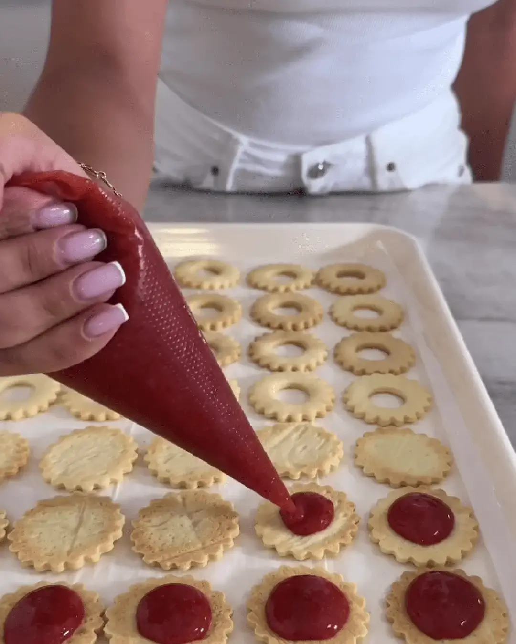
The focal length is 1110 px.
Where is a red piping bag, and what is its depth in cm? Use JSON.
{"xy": [158, 349], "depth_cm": 57.7}
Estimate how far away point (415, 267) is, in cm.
91.6
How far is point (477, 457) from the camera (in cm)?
70.6
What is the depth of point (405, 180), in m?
1.066
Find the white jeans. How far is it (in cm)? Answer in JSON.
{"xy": [304, 165], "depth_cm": 102.3}
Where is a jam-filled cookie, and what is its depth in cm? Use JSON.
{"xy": [423, 526], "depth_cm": 65.8}
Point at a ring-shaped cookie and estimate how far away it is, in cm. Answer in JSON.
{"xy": [393, 388], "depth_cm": 78.5}
